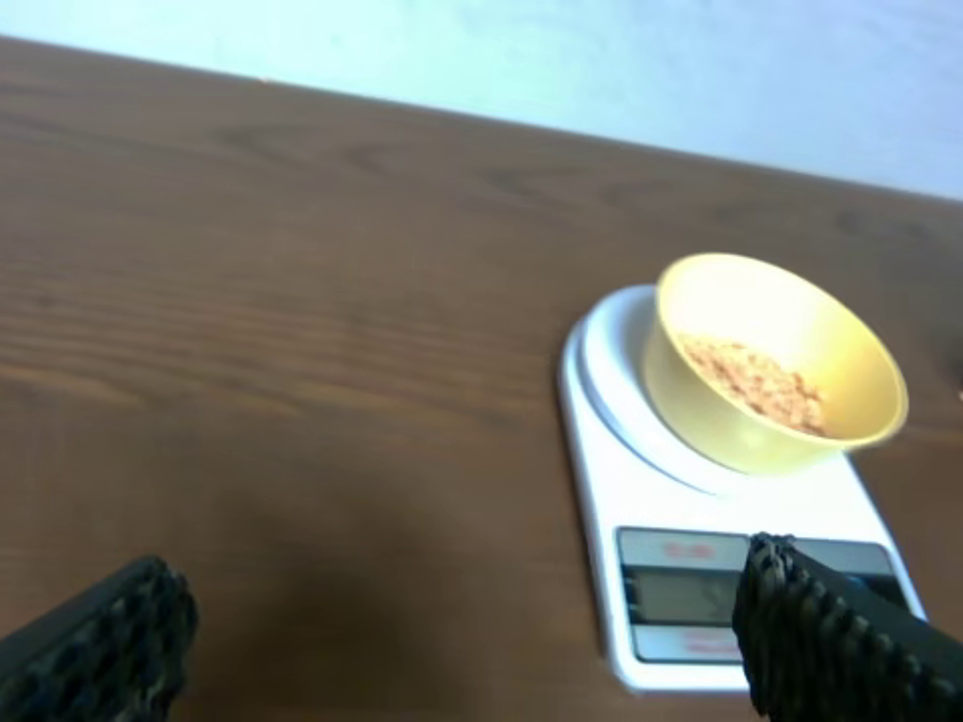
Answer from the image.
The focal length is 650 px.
To fit around the pale-yellow bowl at (733, 299), the fingers should spread 4.6 inches.
A string stretched from the pale-yellow bowl at (733, 299) to the scale at (675, 510) would measure 4.9 inches.
Of the pale-yellow bowl at (733, 299) and the scale at (675, 510), the one farther from the camera is the pale-yellow bowl.
